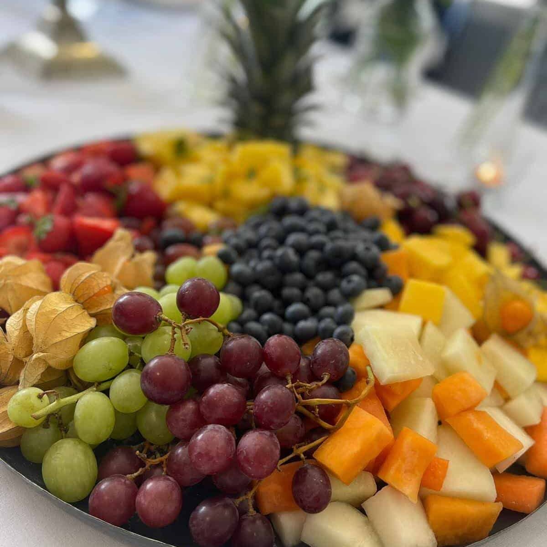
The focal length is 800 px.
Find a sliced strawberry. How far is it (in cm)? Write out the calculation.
Pixel: (93, 232)
Edge pixels: (76, 238), (119, 221)
Size in the image = √((119 - 76)² + (238 - 221)²) = 46 px
Actual size ≈ 2.6 cm
Distance = focal length × actual size / size in the image = 800 × 2.6 / 46 = 45.2 cm
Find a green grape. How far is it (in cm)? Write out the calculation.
Pixel: (69, 470)
Edge pixels: (68, 438), (71, 503)
Size in the image = √((71 - 68)² + (503 - 438)²) = 65 px
Actual size ≈ 2.7 cm
Distance = focal length × actual size / size in the image = 800 × 2.7 / 65 = 33.2 cm
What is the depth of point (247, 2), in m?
0.566
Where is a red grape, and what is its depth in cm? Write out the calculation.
Pixel: (166, 379)
Edge pixels: (147, 396), (185, 361)
Size in the image = √((185 - 147)² + (396 - 361)²) = 52 px
Actual size ≈ 2.2 cm
Distance = focal length × actual size / size in the image = 800 × 2.2 / 52 = 33.8 cm
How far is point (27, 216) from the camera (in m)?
0.476
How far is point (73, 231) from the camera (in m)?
0.463
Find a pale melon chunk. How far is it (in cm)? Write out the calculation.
Pixel: (394, 353)
Edge pixels: (359, 330), (429, 375)
Size in the image = √((429 - 359)² + (375 - 330)²) = 83 px
Actual size ≈ 3.9 cm
Distance = focal length × actual size / size in the image = 800 × 3.9 / 83 = 37.6 cm
